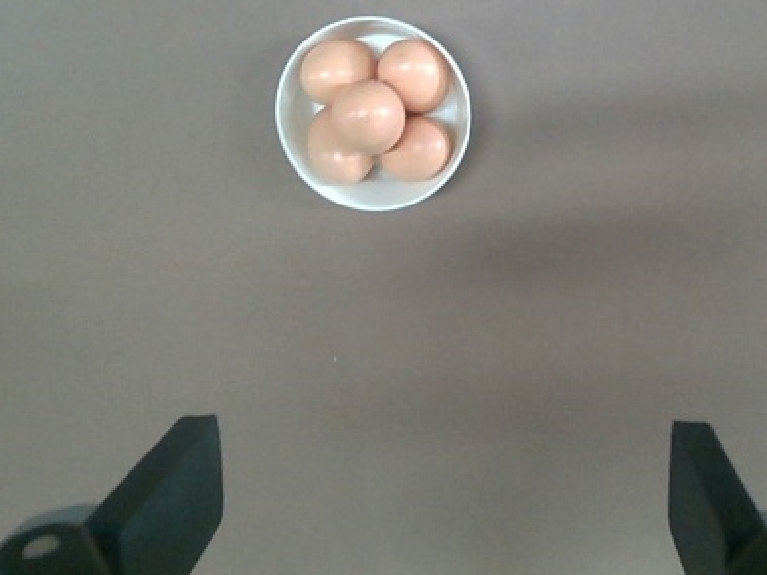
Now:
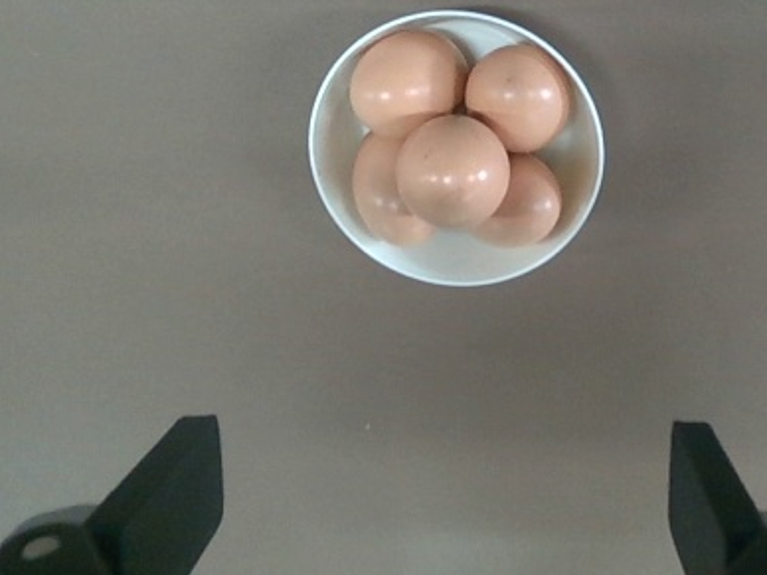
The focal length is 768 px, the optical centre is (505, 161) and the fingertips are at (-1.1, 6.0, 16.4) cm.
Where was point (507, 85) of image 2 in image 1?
[401, 60]
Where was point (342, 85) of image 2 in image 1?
[296, 74]
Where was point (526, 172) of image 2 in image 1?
[422, 124]
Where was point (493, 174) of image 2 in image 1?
[392, 112]
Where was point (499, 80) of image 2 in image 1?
[396, 57]
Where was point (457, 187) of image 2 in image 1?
[367, 116]
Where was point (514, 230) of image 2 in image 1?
[415, 163]
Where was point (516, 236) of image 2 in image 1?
[417, 172]
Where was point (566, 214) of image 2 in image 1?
[450, 156]
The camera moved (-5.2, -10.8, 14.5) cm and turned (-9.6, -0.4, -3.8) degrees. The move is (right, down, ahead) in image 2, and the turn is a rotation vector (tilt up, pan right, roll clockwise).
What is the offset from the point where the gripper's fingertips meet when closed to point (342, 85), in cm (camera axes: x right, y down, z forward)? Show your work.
In image 1: (296, 74)
Lens distortion: small
With the camera's turn undone = (296, 74) rotated by (9.6, 0.4, 3.8) degrees = (305, -74)
Parallax in y = -74 - 85 = -159 px
Pixels from centre = -74 - 161 = -235 px
Depth = (focal length · move down - pixels from centre · move ahead) / parallax = (768 · (-10.8) - (-235) · 14.5) / (-159) = (-8294.4 - (-3407.5)) / (-159) = -4886.9 / (-159) = 30.7 cm
Right of the camera = (x - centre x) · depth / focal length = (342 - 505) · 30.7 / 768 = -6.5 cm
Down from the camera = (y - centre y) · depth / focal length = (85 - 161) · 30.7 / 768 = -3.0 cm
Offset = (right, down, depth) - fingertips = (-6.5, -3.0, 30.7) - (-1.1, 6.0, 16.4) = (-5.4, -9.0, 14.3) cm
If I closed now, would that point be between the fingertips? no
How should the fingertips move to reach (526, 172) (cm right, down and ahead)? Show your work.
In image 1: (422, 124)
Lens distortion: small
With the camera's turn undone = (422, 124) rotated by (9.6, 0.4, 3.8) degrees = (433, -13)
Parallax in y = -13 - 172 = -185 px
Pixels from centre = -13 - 161 = -174 px
Depth = (focal length · move down - pixels from centre · move ahead) / parallax = (768 · (-10.8) - (-174) · 14.5) / (-185) = (-8294.4 - (-2523)) / (-185) = -5771.4 / (-185) = 31.2 cm
Right of the camera = (x - centre x) · depth / focal length = (526 - 505) · 31.2 / 768 = 0.9 cm
Down from the camera = (y - centre y) · depth / focal length = (172 - 161) · 31.2 / 768 = 0.4 cm
Offset = (right, down, depth) - fingertips = (0.9, 0.4, 31.2) - (-1.1, 6.0, 16.4) = (2.0, -5.6, 14.8) cm
If I closed now, would that point be between the fingertips? no
